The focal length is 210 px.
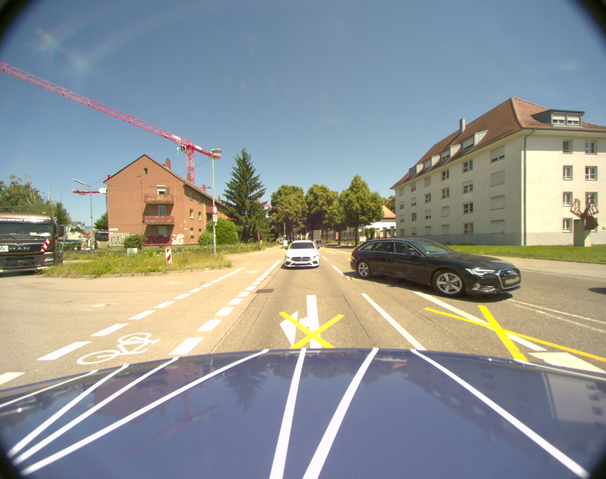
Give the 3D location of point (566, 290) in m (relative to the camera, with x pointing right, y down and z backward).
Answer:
(7.75, 1.42, -6.30)

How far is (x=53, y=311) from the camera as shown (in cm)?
558

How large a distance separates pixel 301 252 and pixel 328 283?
3876mm

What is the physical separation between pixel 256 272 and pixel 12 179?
173 feet

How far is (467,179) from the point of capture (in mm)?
27682

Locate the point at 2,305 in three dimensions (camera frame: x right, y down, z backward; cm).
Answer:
(-914, 192, -644)

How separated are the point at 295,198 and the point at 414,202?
2735cm

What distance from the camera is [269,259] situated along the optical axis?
16434 millimetres

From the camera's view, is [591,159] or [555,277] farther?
[591,159]

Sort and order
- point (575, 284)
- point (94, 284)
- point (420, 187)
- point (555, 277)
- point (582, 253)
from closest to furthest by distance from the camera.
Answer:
1. point (575, 284)
2. point (555, 277)
3. point (94, 284)
4. point (582, 253)
5. point (420, 187)

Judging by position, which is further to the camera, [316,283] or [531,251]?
[531,251]

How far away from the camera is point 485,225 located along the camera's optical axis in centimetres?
2532

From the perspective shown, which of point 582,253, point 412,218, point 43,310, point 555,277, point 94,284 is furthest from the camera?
point 412,218

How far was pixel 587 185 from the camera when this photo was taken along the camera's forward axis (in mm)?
22047

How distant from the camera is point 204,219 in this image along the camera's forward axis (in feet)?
120

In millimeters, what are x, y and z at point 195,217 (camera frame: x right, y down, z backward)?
(-16817, -3808, -32882)

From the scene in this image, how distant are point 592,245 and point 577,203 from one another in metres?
6.28

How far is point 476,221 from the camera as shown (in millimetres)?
26521

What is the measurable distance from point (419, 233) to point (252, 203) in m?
30.5

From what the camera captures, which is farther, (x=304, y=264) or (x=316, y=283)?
(x=304, y=264)

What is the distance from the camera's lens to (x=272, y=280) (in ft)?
28.6

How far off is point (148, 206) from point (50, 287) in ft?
73.8

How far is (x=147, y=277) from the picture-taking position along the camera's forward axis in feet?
32.9
